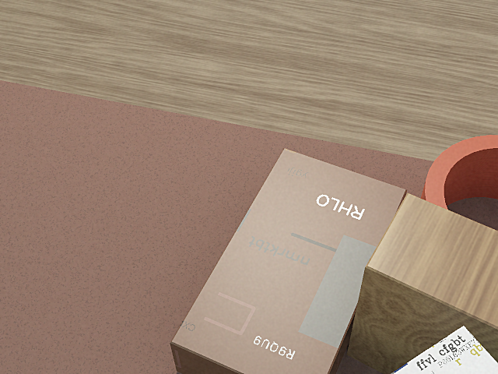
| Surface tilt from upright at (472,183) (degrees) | 0° |
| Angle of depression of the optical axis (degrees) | 52° |
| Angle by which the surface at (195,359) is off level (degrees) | 90° |
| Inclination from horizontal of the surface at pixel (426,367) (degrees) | 0° |
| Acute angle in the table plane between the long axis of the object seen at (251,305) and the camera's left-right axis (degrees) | 65° |
